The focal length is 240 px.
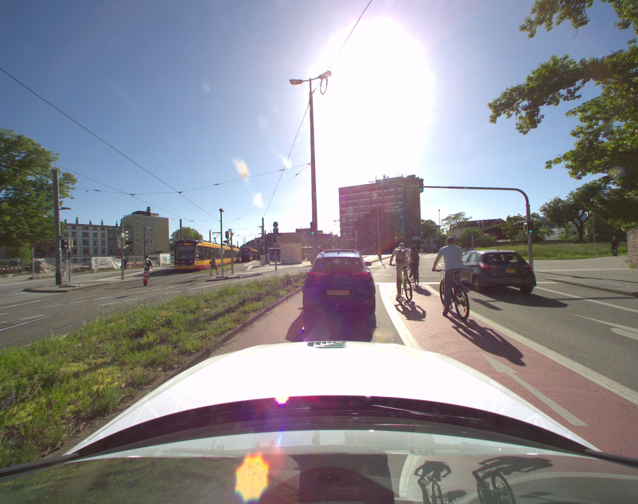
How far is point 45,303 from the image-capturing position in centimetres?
907

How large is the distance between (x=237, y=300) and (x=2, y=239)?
167ft

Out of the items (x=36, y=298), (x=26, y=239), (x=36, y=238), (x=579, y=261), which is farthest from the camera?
(x=26, y=239)

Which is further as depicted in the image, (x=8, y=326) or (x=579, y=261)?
(x=579, y=261)

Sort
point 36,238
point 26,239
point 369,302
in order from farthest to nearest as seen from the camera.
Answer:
1. point 26,239
2. point 36,238
3. point 369,302

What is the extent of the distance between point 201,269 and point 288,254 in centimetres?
1077

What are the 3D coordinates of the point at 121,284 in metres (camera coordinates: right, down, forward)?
(-12.84, 2.12, 15.17)

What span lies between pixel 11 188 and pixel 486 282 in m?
60.1

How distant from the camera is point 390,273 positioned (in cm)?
1545

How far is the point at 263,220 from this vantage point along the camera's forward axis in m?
37.4

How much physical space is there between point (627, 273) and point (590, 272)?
1277 millimetres

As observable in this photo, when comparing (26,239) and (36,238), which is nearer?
(36,238)

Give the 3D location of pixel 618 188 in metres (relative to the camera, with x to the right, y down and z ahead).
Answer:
(15.76, -3.27, 12.74)

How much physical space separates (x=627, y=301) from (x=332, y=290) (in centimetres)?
844

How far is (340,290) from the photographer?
18.2 feet

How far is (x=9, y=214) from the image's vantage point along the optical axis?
30.7 metres

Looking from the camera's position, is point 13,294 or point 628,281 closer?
point 628,281

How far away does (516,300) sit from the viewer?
23.3ft

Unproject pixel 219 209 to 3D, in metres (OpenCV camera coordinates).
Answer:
(-7.04, -2.74, 16.22)

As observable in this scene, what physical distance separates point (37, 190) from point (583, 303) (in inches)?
2431

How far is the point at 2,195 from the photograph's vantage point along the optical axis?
33.9m

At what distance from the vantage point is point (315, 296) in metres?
5.48

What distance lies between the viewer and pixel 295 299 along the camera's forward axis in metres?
7.59
